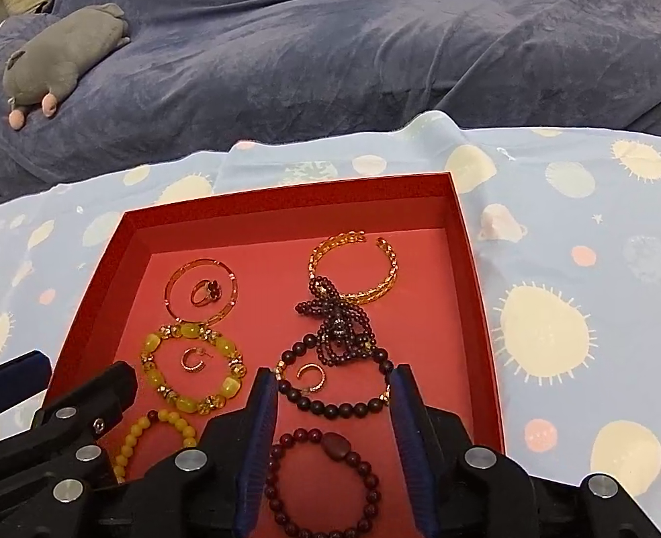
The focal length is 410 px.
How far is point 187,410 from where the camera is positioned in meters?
0.226

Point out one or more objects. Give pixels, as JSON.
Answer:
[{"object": "yellow bead bracelet", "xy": [154, 434]}]

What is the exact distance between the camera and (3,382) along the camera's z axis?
0.419ft

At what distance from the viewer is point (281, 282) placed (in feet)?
0.924

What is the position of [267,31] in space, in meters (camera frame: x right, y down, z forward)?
(-0.133, -0.501, 0.774)

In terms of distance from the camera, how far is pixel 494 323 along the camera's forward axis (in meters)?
0.227

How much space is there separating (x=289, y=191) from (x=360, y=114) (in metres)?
0.555

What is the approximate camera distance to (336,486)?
19.0cm

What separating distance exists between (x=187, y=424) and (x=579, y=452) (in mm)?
219

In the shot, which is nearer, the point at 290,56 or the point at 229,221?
the point at 229,221

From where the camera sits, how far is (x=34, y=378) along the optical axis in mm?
146

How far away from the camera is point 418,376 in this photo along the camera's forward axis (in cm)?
22.1

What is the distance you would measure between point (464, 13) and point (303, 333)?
2.553 ft

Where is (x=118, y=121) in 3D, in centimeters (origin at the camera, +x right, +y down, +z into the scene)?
(-47.0, -33.0, 80.1)

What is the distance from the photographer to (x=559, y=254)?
0.258 meters

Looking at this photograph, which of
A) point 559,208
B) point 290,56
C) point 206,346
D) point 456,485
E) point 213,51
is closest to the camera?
point 456,485

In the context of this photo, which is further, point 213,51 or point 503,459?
point 213,51

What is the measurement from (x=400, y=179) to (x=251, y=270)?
4.76 inches
